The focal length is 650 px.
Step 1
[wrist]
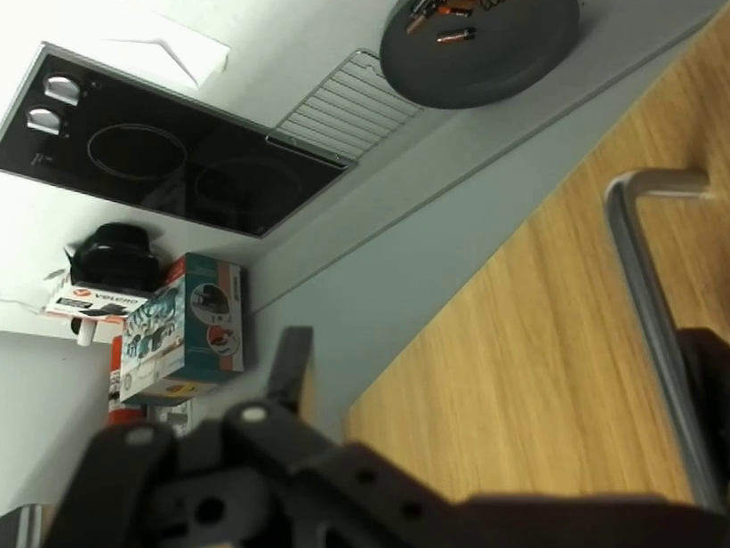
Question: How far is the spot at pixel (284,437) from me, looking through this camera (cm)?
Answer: 10.9

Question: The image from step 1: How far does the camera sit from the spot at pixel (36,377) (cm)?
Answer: 156.1

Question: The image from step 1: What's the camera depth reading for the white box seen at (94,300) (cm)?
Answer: 131.8

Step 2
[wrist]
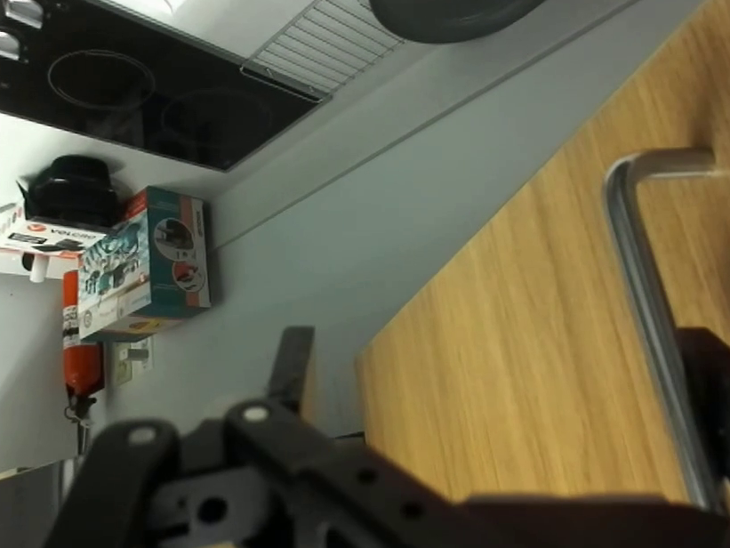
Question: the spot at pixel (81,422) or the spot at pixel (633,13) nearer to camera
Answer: spot at pixel (633,13)

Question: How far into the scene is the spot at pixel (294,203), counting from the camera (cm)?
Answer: 118.9

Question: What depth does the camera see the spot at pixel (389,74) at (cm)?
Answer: 103.7

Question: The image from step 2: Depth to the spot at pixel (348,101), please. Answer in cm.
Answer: 108.7

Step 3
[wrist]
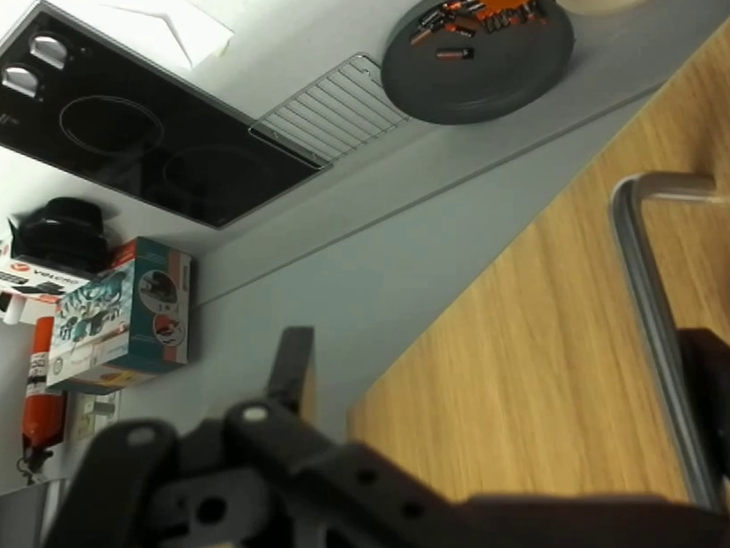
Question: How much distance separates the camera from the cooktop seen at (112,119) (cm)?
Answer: 94.0

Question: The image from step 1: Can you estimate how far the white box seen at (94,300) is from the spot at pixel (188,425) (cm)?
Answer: 36.2

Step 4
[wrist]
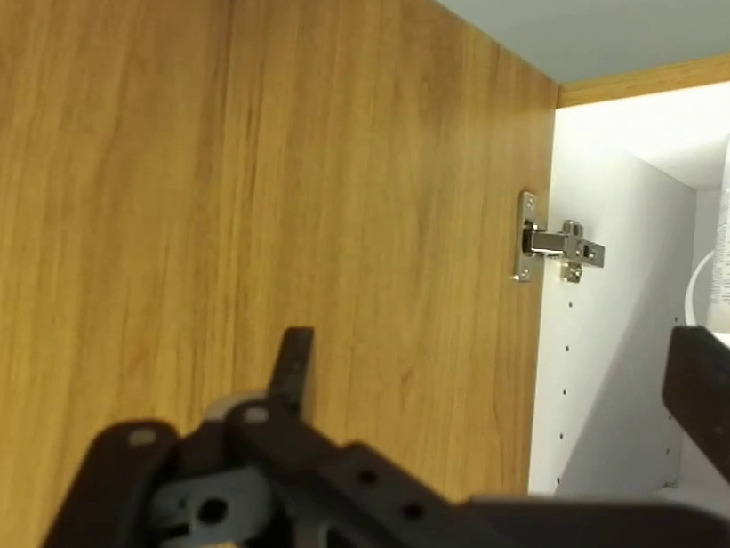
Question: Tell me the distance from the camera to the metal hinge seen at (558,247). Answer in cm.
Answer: 42.9

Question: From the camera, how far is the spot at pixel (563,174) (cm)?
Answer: 45.4

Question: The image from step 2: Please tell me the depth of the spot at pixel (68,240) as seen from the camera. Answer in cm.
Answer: 129.6

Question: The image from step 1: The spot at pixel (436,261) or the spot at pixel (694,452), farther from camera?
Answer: spot at pixel (436,261)

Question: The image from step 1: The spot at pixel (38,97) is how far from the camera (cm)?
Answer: 86.4

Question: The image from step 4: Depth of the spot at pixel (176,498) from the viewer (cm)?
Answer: 10.7

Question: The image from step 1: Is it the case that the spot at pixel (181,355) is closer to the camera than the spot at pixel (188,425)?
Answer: Yes.

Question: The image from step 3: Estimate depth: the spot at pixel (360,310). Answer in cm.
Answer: 106.2

